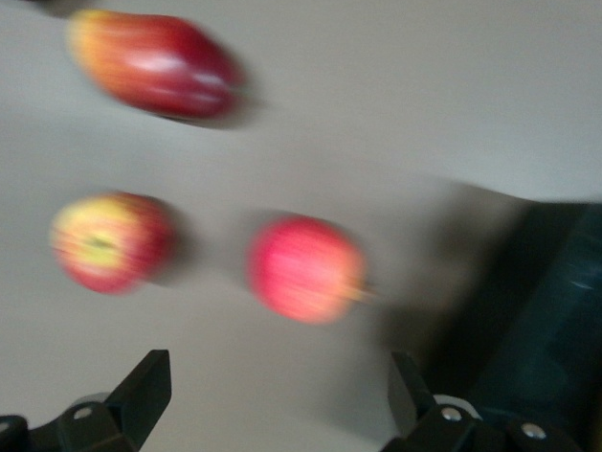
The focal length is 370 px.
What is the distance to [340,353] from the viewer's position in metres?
0.328

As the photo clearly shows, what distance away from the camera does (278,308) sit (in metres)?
0.265

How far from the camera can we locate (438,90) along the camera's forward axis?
28.8cm

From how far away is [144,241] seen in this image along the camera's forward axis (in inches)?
10.14

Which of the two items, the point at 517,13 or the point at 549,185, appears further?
the point at 549,185

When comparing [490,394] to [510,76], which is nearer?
[490,394]

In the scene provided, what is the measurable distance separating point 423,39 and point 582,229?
17.4cm

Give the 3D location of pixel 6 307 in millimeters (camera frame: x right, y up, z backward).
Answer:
(-263, -73, -329)

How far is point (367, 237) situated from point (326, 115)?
0.105 meters

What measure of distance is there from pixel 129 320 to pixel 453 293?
0.285 m

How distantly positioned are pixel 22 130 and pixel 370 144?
0.284m

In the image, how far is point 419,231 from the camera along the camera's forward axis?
0.308 meters

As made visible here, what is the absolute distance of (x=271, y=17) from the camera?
28.2cm

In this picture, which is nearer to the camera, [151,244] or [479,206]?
[151,244]

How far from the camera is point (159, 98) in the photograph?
0.252 meters

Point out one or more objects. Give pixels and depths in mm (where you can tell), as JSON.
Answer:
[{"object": "apple", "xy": [109, 241], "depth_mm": 251}, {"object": "nub", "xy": [358, 294]}, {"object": "dark-red mango", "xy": [151, 64], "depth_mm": 240}]

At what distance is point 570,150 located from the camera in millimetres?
293

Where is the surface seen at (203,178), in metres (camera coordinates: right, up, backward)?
(-0.080, 0.039, -0.305)
